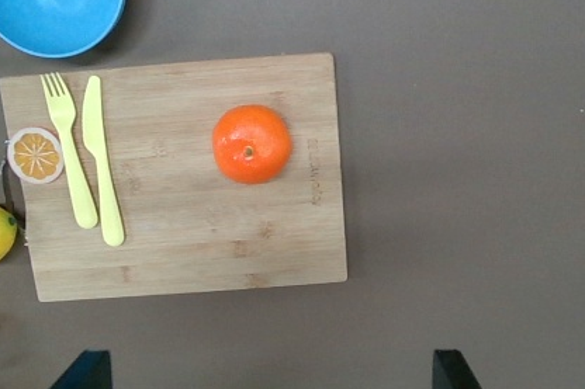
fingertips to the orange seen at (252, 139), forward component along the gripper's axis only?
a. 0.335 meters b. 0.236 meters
a. 0.335 meters
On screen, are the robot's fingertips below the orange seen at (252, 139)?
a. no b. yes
b. yes
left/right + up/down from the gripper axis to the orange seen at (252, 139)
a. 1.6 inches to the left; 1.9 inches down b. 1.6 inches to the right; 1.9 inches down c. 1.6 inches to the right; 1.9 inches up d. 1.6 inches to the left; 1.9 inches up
d. 1.6 inches to the left; 1.9 inches up
